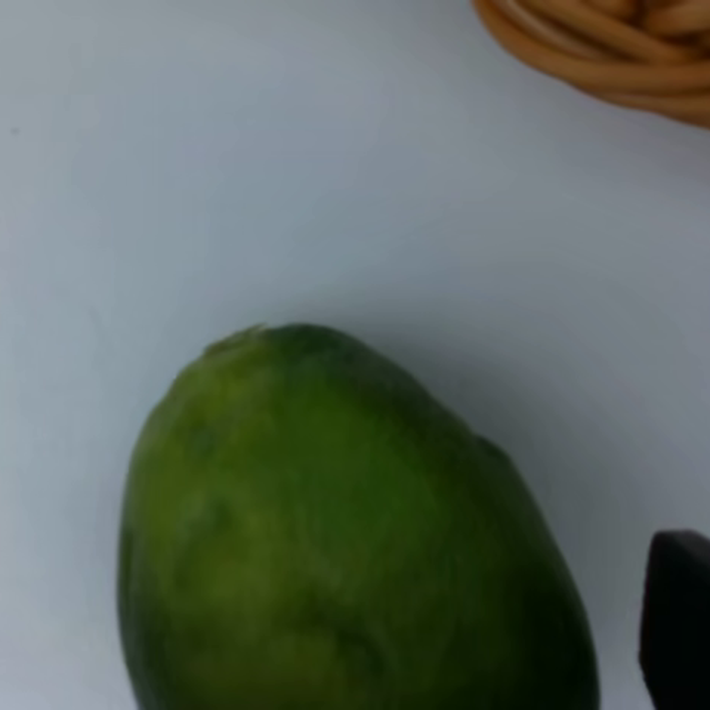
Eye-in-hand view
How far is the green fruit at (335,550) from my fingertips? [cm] Around 1.5cm to the green fruit at (335,550).
